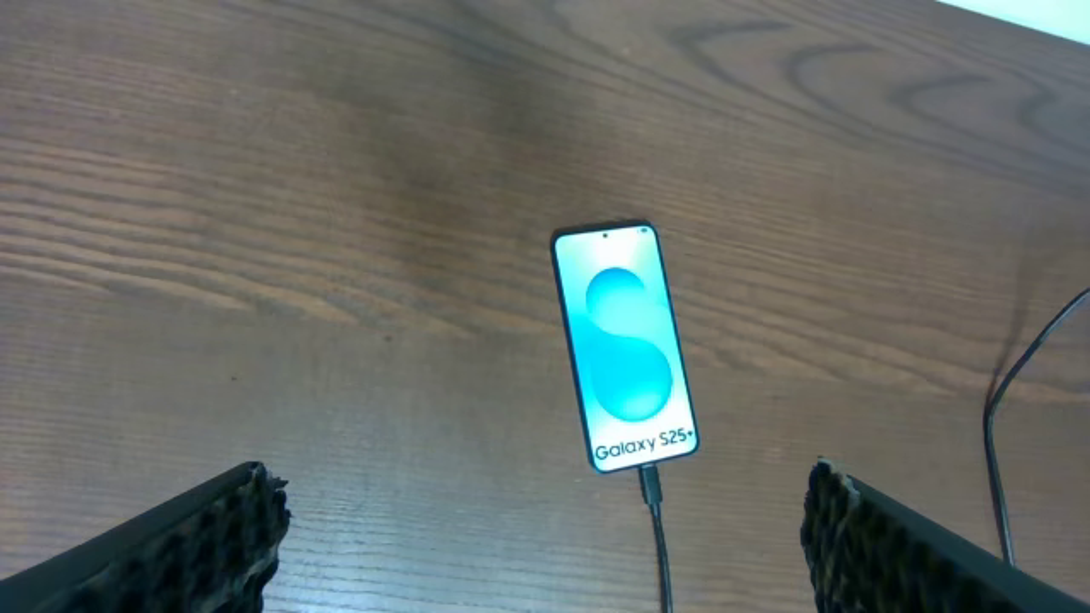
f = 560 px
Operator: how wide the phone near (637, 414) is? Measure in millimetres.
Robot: 74 millimetres
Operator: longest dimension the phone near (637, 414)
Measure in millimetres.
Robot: 160 millimetres
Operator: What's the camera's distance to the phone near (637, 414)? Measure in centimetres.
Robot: 35.8 centimetres
